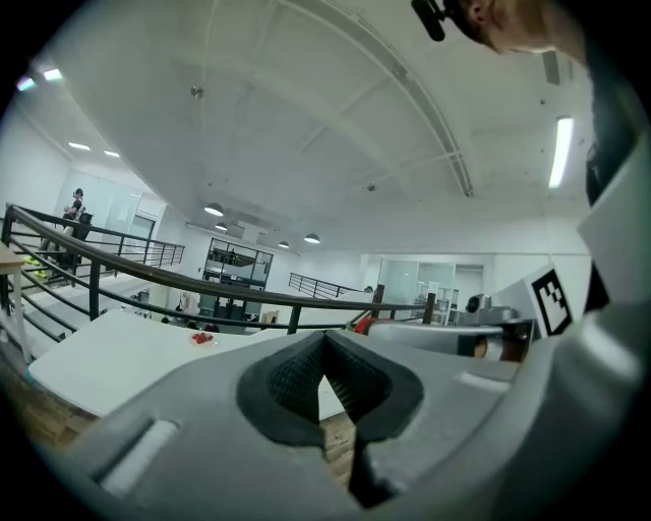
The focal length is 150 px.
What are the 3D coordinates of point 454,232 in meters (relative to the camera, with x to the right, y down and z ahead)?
(2.972, -0.566, 2.906)

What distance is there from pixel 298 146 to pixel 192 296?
8482 mm

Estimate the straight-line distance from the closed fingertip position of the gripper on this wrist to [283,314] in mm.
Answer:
8994

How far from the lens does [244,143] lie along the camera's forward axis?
2.87 m

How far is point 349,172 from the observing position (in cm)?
349.5

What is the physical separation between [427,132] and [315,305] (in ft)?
10.33

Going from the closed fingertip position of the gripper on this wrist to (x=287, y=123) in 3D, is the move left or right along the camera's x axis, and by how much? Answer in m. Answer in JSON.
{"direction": "left", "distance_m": 0.729}

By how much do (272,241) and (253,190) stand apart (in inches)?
128.46

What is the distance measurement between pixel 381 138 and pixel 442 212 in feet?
7.56

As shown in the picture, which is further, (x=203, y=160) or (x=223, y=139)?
(x=203, y=160)

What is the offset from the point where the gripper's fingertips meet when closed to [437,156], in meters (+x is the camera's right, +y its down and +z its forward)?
(2.154, -1.986, 2.124)

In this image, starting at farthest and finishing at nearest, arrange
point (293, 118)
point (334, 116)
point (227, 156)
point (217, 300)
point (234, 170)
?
point (217, 300), point (234, 170), point (227, 156), point (293, 118), point (334, 116)

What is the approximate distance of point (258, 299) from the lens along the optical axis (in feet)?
3.14

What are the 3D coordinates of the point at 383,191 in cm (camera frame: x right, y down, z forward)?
(160.5, -177.4, 384.2)

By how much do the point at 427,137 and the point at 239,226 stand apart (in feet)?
23.80

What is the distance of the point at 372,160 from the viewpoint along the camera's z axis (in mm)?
2685

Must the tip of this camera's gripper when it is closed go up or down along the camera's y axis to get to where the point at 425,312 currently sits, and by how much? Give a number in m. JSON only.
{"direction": "down", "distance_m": 1.167}

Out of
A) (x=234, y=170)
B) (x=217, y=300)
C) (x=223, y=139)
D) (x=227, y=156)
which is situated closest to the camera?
(x=223, y=139)

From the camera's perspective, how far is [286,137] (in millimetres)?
2737

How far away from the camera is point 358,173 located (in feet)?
11.34

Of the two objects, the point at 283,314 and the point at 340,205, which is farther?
the point at 283,314

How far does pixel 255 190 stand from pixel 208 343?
533.2cm

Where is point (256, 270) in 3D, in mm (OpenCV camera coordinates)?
(-3749, 723, 8083)

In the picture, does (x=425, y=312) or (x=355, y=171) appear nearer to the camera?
(x=425, y=312)

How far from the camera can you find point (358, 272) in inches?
213.09

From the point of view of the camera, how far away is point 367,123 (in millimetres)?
2065

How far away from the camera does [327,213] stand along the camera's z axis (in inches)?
219.61
